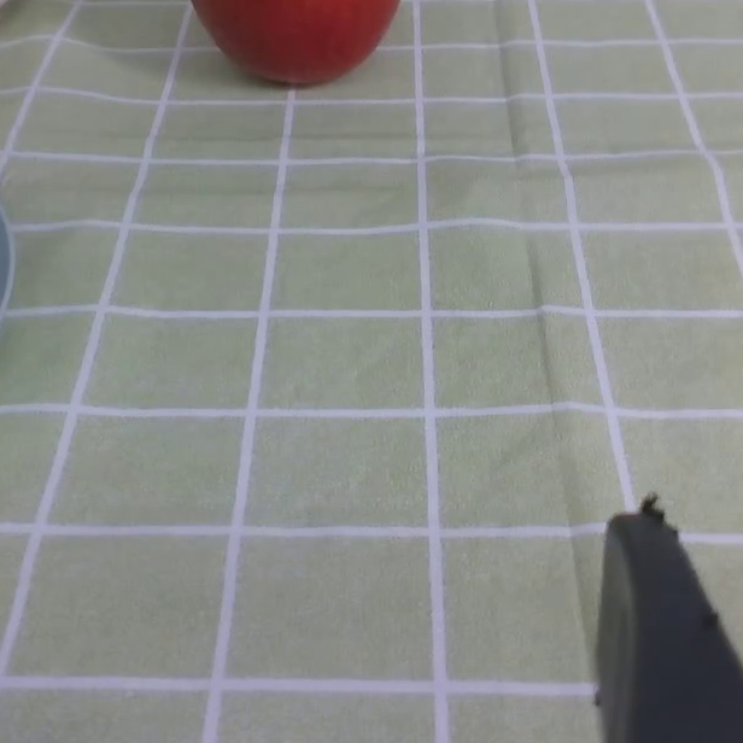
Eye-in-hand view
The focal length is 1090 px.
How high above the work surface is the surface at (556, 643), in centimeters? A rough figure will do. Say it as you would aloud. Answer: zero centimetres
